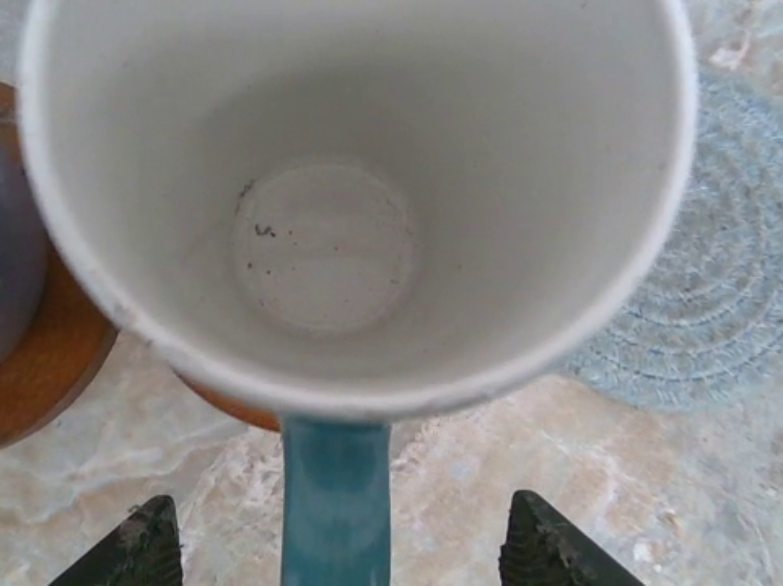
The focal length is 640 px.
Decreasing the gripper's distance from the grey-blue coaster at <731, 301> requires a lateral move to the right.
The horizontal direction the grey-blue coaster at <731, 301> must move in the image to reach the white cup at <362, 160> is left.
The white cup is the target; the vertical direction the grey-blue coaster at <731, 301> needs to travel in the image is up.
